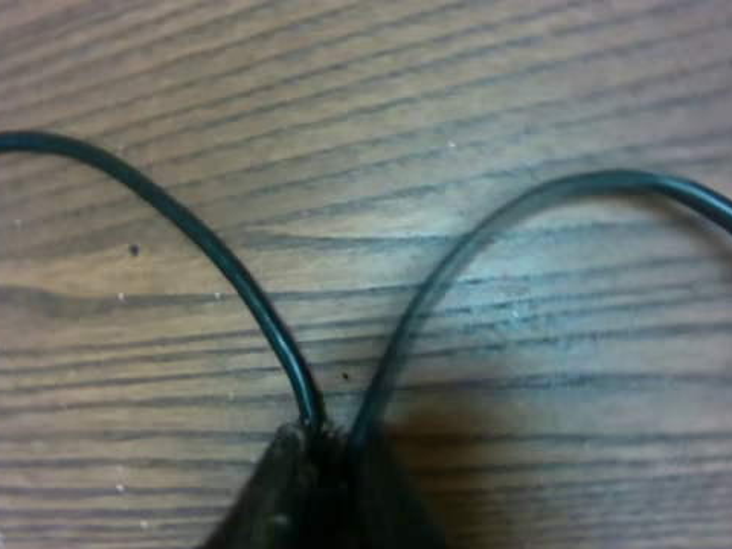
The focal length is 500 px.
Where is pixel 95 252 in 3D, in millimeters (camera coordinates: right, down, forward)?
(-66, -5, 117)

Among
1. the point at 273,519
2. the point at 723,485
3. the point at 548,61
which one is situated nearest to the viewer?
the point at 273,519

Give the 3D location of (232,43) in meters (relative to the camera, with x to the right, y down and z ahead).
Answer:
(-0.034, -0.059, 0.125)

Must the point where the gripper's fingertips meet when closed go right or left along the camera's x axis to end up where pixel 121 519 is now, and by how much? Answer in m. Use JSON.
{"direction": "left", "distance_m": 0.048}

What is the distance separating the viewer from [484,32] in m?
0.117

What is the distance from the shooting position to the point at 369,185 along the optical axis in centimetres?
11.2

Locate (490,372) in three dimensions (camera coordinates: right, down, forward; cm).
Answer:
(2.5, 2.0, 10.0)

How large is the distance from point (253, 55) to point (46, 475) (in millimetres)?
110

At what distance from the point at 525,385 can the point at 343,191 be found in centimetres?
5.6

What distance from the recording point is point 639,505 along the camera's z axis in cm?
9.3

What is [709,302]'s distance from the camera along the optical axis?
3.88 inches

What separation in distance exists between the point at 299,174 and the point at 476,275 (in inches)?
1.82

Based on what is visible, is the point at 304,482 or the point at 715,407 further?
the point at 715,407

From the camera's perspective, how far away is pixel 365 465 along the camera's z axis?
77mm

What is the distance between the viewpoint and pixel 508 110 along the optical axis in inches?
4.41

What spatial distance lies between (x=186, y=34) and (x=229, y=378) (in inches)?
3.54

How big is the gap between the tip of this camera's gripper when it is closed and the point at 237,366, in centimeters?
3.0

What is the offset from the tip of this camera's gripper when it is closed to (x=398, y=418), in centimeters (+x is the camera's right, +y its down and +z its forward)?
(1.1, -0.5, 0.6)

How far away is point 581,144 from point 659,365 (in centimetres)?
4.8

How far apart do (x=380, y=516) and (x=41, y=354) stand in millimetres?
94

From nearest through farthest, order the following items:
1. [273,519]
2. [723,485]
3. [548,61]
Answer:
[273,519] → [723,485] → [548,61]

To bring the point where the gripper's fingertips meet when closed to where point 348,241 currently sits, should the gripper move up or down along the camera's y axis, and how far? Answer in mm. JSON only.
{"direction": "up", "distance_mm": 42}

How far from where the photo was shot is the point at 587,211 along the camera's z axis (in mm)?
105

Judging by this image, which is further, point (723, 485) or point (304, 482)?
point (723, 485)

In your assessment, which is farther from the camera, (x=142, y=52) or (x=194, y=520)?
(x=142, y=52)

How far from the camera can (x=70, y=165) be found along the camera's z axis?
12.3 centimetres

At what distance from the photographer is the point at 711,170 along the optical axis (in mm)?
104
